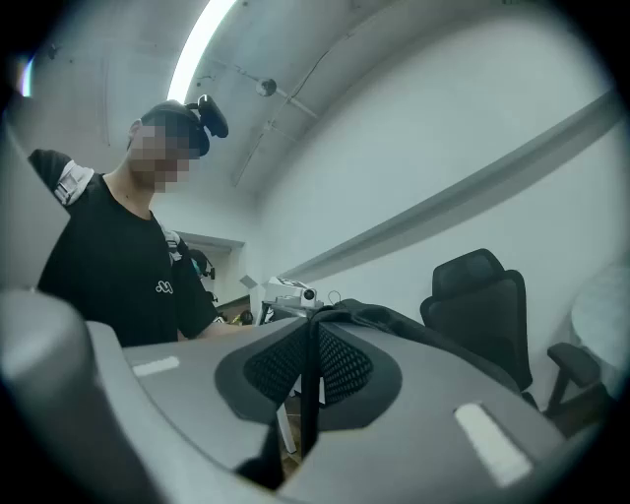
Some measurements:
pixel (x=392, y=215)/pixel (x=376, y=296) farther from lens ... Pixel (x=376, y=296)
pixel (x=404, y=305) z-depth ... 82.0 cm
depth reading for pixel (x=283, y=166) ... 223.3 cm
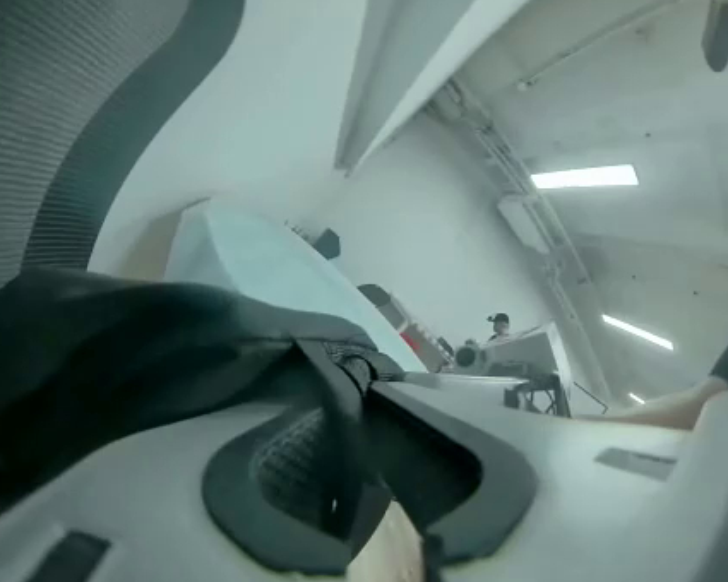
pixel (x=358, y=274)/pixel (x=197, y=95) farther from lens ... Pixel (x=358, y=274)
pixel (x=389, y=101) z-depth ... 102.0 cm
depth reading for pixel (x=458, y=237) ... 382.7 cm
